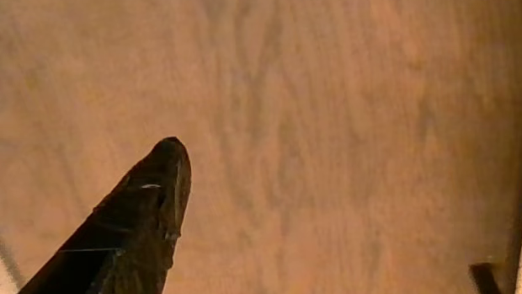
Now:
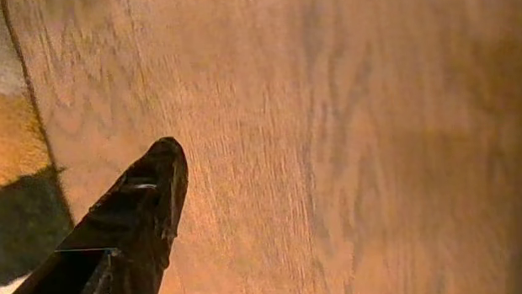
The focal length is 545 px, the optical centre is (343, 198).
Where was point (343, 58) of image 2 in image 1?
[249, 17]
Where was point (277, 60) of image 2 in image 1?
[174, 21]
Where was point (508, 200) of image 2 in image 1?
[442, 162]
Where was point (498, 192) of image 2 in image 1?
[430, 155]
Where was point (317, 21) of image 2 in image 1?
out of view
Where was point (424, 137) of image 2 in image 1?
[347, 100]
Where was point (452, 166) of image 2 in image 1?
[380, 130]
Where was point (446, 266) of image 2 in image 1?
[381, 232]
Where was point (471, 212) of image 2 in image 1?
[403, 177]
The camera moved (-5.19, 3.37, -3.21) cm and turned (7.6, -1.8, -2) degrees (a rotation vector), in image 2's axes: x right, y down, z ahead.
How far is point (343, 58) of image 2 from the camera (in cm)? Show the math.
Same point in image 1: (249, 17)
Lens distortion: small
Without the rotation = (249, 17) rotated by (-7.6, 1.8, 2) degrees = (274, 92)
Parallax in x = 274 - 343 = -69 px
Pixels from centre = 274 - 343 = -69 px
Depth = (focal length × move right - pixels from centre × move ahead) / parallax = (545 × (-5.19) - (-69) × (-3.21)) / (-69) = (-2828.55 - 221.49) / (-69) = -3050.04 / (-69) = 44.2 cm
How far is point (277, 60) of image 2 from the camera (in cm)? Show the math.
Same point in image 1: (174, 21)
Lens distortion: small
Without the rotation = (174, 21) rotated by (-7.6, 1.8, 2) degrees = (203, 94)
Parallax in x = 203 - 277 = -74 px
Pixels from centre = 203 - 343 = -140 px
Depth = (focal length × move right - pixels from centre × move ahead) / parallax = (545 × (-5.19) - (-140) × (-3.21)) / (-74) = (-2828.55 - 449.4) / (-74) = -3277.95 / (-74) = 44.3 cm
